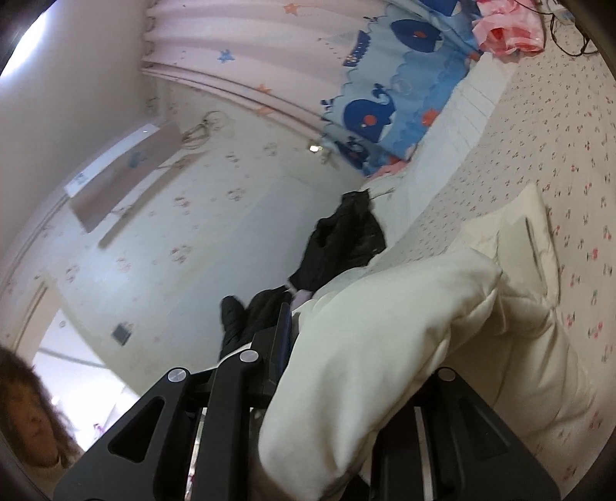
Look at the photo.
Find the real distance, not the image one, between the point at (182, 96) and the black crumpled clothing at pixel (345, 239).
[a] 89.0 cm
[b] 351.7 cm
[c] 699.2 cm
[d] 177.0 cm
d
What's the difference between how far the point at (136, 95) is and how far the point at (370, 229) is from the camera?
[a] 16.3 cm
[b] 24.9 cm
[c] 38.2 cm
b
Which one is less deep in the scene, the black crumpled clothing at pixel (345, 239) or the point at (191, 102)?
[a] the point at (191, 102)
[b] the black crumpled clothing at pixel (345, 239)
b
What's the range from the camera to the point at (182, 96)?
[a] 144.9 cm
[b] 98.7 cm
a
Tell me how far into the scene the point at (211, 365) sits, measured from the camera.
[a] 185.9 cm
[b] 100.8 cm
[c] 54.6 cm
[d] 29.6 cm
b
